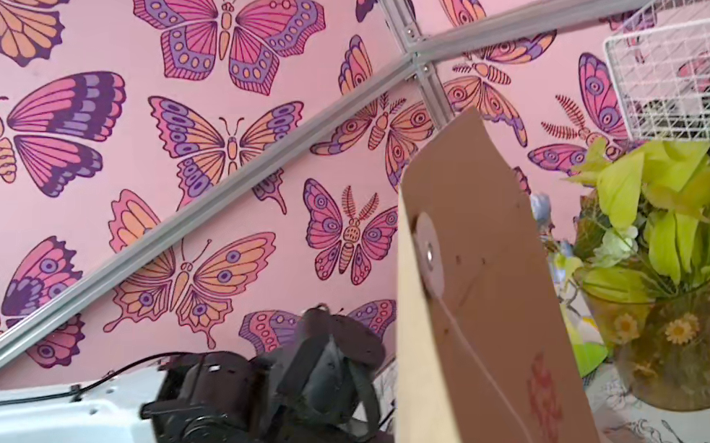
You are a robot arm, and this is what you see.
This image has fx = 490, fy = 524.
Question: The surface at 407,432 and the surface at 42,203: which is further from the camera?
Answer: The surface at 42,203

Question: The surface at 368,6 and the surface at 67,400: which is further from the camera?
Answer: The surface at 368,6

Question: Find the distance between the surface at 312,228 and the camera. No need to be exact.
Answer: 86 cm

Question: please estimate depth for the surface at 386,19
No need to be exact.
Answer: 86 cm

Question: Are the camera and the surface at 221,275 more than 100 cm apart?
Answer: No

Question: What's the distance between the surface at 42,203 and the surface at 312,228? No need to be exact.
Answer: 38 cm

